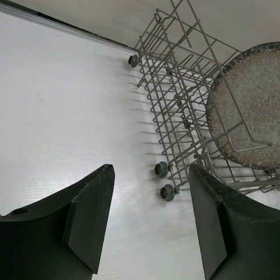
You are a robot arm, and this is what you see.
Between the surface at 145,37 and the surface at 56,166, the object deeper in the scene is the surface at 145,37.
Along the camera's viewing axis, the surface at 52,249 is 7 cm out.
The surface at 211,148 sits 65 cm from the camera.
